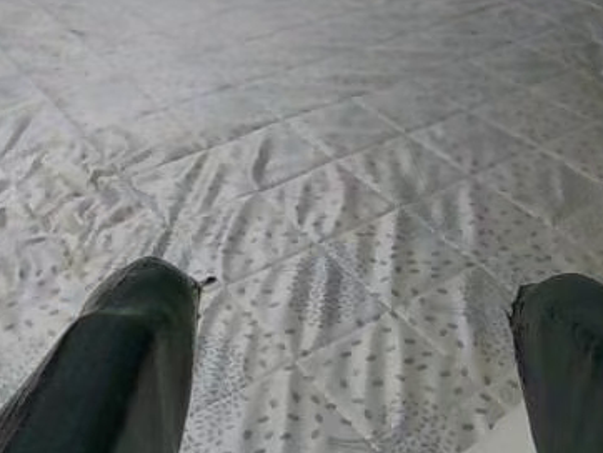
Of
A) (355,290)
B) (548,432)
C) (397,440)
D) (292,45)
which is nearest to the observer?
(548,432)

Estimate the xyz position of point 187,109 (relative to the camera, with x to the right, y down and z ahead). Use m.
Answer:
(-0.127, -0.129, 0.760)

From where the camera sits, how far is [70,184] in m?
0.659

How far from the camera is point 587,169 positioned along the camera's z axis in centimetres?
68.0

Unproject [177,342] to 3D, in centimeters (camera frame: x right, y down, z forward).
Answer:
(-1.6, 1.5, 8.4)

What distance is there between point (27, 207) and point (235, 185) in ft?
0.642

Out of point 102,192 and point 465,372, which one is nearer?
point 465,372

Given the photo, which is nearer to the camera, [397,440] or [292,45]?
[397,440]

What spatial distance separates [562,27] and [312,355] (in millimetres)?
647

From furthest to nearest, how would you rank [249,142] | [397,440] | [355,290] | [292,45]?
[292,45], [249,142], [355,290], [397,440]

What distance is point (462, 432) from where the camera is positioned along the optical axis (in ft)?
1.476

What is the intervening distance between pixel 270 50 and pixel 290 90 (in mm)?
101

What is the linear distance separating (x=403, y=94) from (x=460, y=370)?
15.41 inches

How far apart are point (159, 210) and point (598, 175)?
43.0 cm

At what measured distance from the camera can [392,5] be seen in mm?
966

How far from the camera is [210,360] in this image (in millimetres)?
497

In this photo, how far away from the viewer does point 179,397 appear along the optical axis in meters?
0.088

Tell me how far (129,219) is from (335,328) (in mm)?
226

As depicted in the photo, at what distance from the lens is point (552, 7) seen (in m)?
0.961

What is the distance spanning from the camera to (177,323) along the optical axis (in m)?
0.084

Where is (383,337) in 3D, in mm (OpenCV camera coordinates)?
(63, 86, 514)

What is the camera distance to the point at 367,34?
0.900 metres
